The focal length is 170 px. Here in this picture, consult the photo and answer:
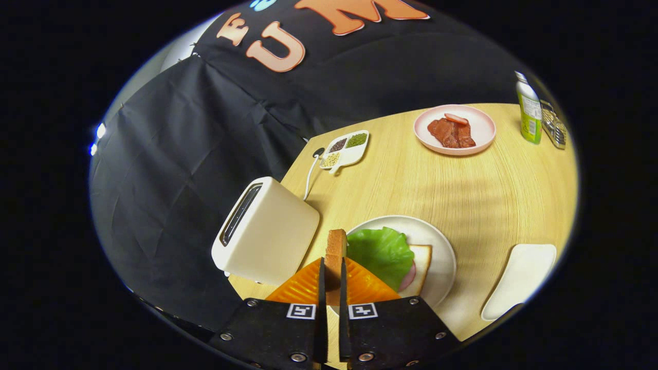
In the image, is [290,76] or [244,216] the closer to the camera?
[244,216]

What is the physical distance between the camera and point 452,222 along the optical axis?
20.7cm

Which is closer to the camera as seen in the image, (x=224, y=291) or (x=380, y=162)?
(x=380, y=162)

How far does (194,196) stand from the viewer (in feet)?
2.101

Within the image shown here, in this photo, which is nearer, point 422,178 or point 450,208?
point 450,208

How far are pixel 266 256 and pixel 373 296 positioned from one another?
9.29 inches

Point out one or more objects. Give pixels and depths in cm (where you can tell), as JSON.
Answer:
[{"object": "green bottle", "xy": [529, 111]}, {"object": "white tray", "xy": [522, 280]}, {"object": "wire rack", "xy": [554, 126]}, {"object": "green leaf", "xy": [380, 251], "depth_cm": 22.2}, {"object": "cream toaster", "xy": [264, 230], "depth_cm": 26.1}, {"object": "pink plate", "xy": [481, 128]}]

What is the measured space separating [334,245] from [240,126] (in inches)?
40.19

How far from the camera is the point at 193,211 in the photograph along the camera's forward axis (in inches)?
24.68

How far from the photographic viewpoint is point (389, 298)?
0.076 meters

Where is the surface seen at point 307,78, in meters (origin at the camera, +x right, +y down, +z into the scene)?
(-0.119, -0.596, 0.599)

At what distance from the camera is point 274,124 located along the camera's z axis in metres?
0.926

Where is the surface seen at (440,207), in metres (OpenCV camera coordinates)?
(0.174, 0.029, 0.234)

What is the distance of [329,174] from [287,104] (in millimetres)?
698

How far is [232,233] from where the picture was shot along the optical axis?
238mm

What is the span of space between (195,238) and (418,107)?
1.213 meters

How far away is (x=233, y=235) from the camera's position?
0.232 m

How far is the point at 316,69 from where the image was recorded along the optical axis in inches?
20.85
